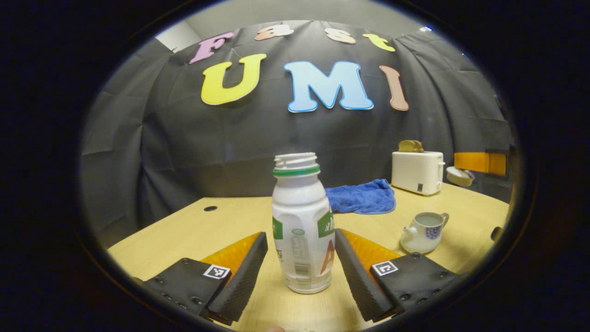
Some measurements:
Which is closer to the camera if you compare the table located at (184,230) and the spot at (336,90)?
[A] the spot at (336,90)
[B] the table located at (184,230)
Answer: B
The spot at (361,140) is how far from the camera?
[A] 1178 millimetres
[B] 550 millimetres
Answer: B
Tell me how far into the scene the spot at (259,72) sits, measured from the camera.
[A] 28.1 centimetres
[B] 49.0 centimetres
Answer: B
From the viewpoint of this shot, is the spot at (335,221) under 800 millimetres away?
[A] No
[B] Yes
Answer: B
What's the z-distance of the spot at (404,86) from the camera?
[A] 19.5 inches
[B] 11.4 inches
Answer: A
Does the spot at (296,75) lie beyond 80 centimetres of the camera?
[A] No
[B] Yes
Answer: A
